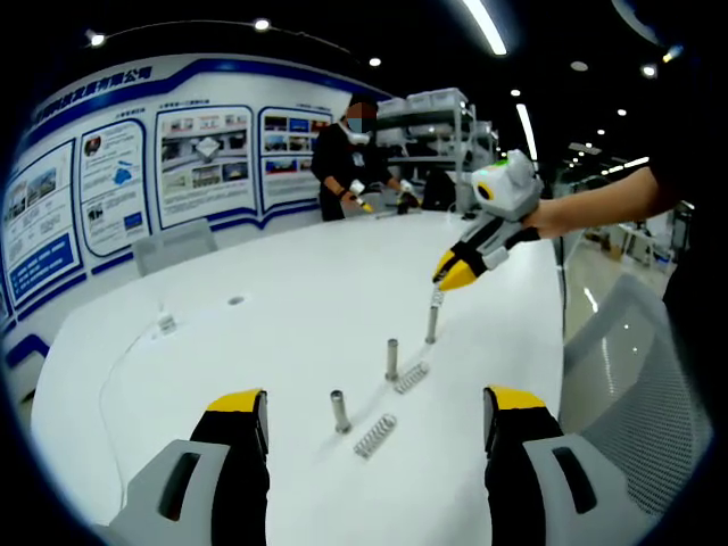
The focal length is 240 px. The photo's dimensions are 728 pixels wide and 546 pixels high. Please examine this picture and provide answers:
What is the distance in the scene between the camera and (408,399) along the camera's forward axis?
0.815 ft

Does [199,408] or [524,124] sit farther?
[524,124]

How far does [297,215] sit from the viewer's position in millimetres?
2465

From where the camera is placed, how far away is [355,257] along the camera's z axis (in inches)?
28.54

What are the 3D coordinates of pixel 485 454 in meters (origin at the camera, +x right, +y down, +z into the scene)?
(0.111, 0.170, 0.168)

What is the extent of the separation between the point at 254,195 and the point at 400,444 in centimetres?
235.3

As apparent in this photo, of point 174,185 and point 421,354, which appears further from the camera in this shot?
point 174,185

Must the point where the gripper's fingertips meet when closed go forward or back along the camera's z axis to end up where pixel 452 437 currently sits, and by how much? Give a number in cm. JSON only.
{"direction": "forward", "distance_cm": 7.9}

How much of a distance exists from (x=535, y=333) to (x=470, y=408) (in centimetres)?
20.8

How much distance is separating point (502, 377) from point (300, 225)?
256.1cm

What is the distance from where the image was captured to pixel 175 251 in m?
0.791

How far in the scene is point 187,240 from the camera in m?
0.851

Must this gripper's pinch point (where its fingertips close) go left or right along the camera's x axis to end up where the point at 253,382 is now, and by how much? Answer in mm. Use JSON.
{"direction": "left", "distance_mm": 157}

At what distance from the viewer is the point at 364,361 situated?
31.3 centimetres

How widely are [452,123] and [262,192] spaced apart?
7.588 feet

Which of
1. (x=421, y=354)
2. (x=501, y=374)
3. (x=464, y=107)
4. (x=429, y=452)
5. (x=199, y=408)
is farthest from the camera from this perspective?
(x=464, y=107)

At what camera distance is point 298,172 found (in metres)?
2.307

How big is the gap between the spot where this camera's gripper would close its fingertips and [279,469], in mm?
157

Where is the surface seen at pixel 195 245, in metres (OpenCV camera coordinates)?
(-0.812, -0.156, 0.891)

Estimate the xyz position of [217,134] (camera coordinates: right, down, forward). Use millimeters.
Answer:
(-1346, -1269, 1521)

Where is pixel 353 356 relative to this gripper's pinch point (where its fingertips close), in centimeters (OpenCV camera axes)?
(-2.8, 4.9, 20.7)

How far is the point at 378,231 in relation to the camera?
1.069m

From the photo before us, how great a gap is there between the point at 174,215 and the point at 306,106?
176.8cm

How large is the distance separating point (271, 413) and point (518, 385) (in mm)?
301

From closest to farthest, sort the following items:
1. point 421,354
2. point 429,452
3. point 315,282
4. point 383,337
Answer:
point 429,452 → point 421,354 → point 383,337 → point 315,282

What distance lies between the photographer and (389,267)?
636mm

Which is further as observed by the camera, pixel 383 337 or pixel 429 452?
pixel 383 337
